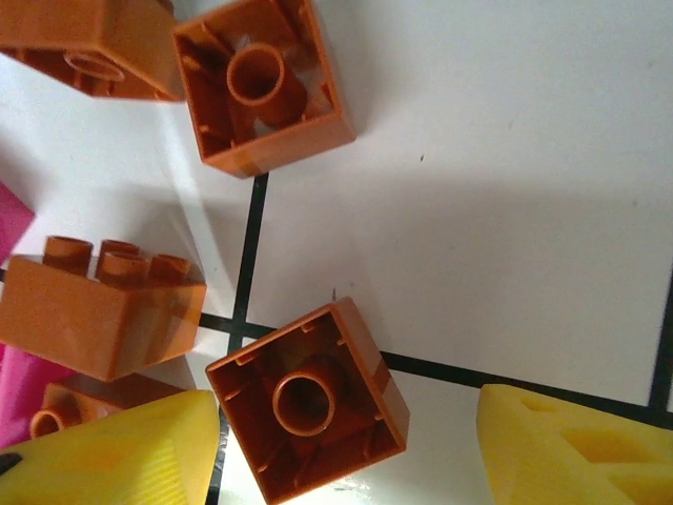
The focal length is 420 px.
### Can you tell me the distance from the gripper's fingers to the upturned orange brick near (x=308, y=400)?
Around 1.0 centimetres, I'd say.

